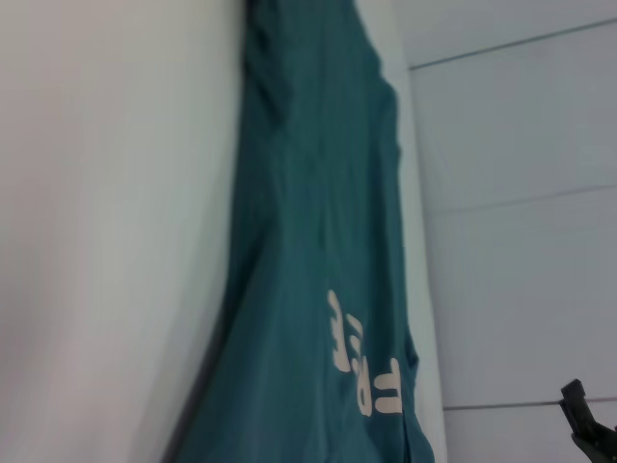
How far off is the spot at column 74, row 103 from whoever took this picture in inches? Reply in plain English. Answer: Measured from the camera, the spot at column 74, row 103 is 7.0 inches away.
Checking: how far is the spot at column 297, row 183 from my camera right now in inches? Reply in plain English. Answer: From the viewpoint of this photo, the spot at column 297, row 183 is 13.5 inches away.
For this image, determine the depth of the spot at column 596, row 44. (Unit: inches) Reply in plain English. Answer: The photo places the spot at column 596, row 44 at a depth of 48.3 inches.
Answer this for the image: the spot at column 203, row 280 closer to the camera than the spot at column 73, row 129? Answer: nope
